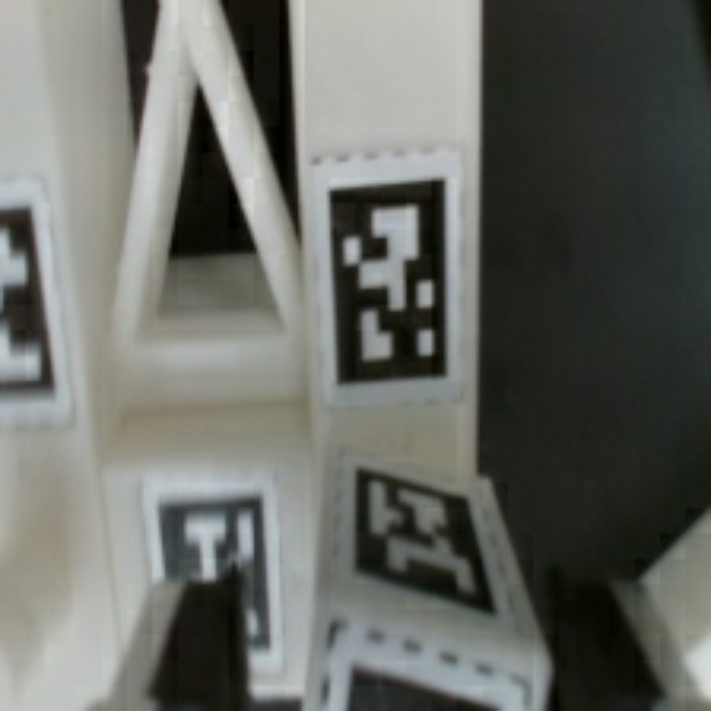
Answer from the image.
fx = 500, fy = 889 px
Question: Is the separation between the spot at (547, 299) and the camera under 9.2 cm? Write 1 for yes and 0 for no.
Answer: 0

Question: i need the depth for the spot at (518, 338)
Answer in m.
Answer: 0.181 m

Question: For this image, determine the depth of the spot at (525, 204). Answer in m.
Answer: 0.174 m

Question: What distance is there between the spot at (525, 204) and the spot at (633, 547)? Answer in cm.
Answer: 9.1 cm

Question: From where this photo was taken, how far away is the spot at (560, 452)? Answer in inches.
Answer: 7.5 in

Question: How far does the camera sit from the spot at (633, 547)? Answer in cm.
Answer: 19.7 cm

